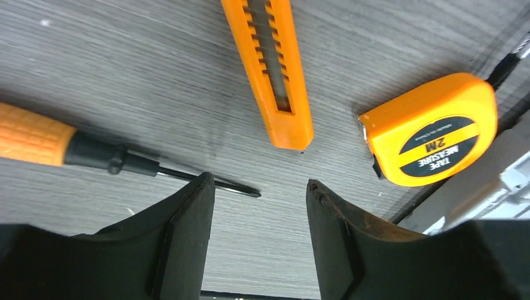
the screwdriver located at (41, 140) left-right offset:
left by 0.10m
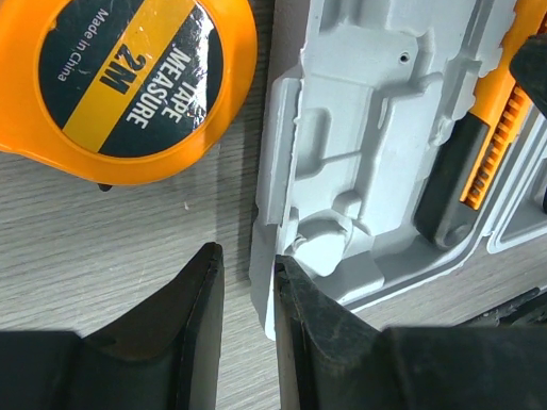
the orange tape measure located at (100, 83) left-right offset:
left by 0.03m
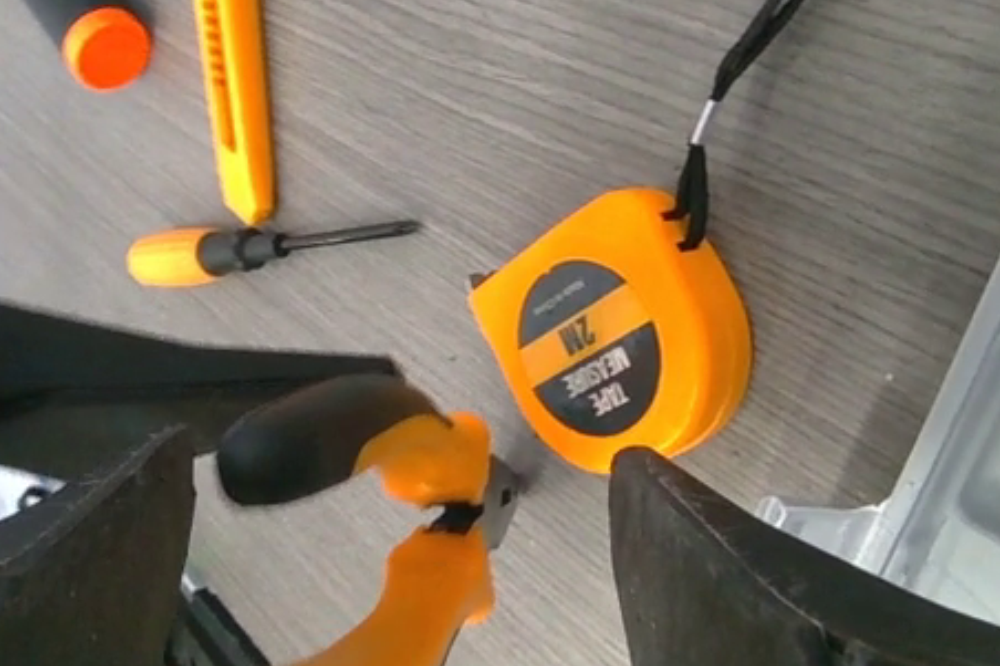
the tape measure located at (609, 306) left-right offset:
right by 0.04m
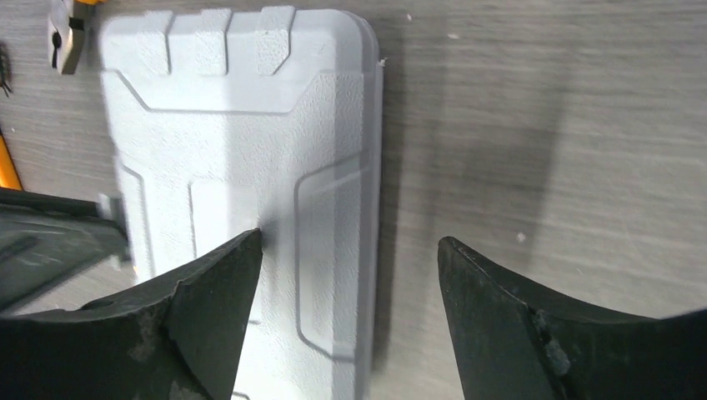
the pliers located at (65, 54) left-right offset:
left by 0.20m
